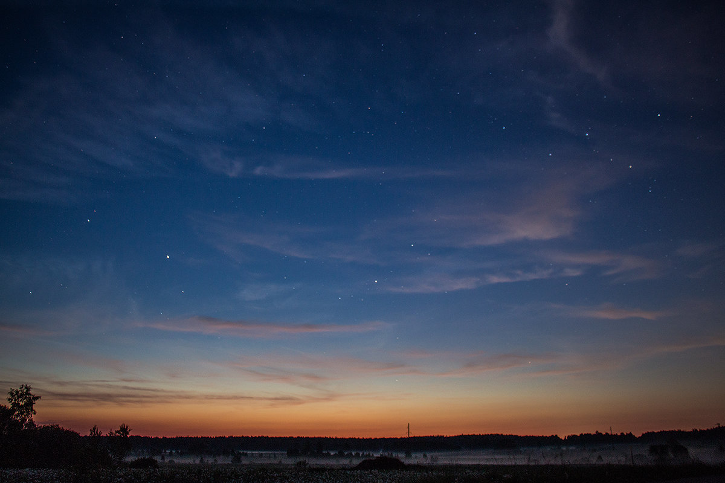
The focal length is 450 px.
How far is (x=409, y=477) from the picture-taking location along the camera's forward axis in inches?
1561

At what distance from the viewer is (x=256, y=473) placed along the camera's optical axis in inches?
1662

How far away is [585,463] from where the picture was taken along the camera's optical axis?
54.9 meters

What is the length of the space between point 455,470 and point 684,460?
22965 mm

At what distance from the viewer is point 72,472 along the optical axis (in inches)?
1336

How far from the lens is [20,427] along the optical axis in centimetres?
5288

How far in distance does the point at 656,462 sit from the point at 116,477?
49.5m

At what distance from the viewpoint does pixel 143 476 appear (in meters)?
36.4

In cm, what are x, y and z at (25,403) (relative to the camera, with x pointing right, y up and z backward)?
(-3982, -1918, -5350)

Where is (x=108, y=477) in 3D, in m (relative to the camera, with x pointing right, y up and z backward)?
(-19.05, -17.69, -33.94)

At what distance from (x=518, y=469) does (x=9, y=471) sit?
47.7m

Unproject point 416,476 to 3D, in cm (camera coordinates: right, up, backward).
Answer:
(497, -2158, -4159)

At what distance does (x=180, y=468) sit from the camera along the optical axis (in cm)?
5131

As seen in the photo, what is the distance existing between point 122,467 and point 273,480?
1724 cm

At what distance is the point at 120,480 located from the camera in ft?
109

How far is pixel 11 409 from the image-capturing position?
52844 mm

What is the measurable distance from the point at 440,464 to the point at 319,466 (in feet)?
68.7

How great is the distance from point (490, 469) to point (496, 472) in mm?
17869
